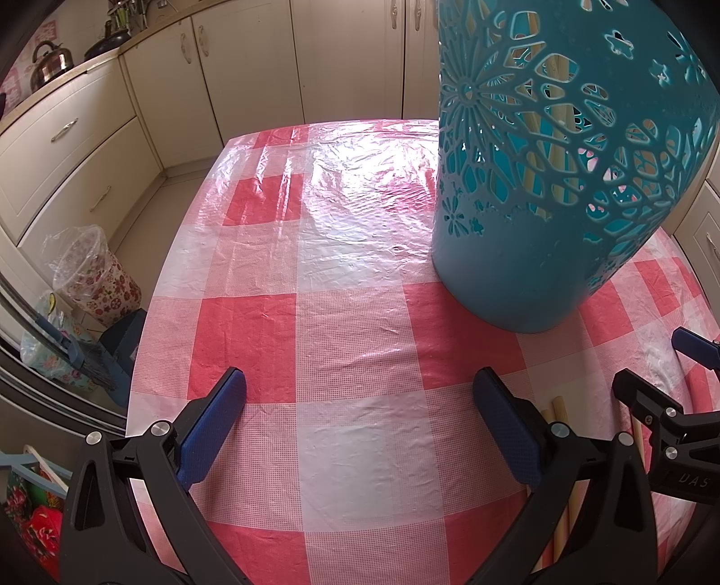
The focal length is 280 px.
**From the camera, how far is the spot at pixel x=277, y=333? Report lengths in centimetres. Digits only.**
12.8

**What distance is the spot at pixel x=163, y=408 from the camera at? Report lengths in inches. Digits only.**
4.0

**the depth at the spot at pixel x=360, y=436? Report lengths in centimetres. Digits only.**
10.1

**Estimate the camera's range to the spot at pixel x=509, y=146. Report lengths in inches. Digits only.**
2.5

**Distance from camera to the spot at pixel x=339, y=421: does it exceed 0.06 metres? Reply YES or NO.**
YES

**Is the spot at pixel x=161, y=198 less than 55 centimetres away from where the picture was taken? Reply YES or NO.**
NO

